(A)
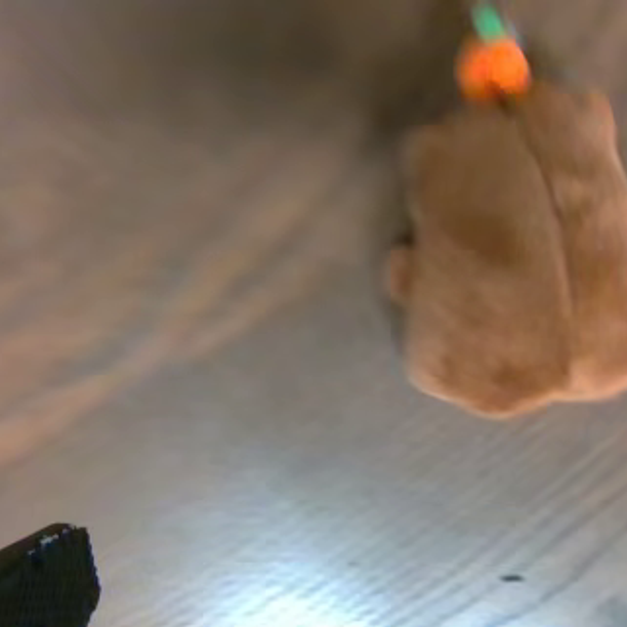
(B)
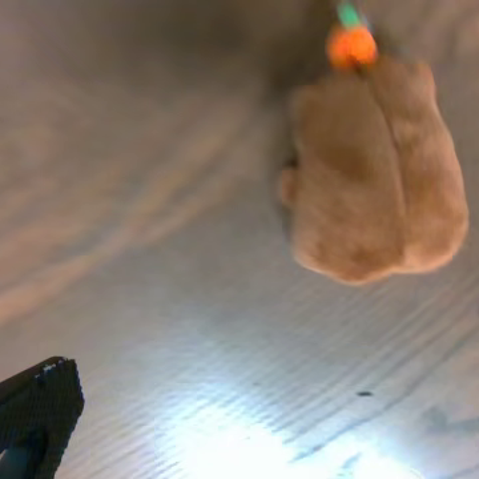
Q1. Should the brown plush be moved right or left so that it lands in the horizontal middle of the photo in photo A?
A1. Left

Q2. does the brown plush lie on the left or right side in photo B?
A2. Right

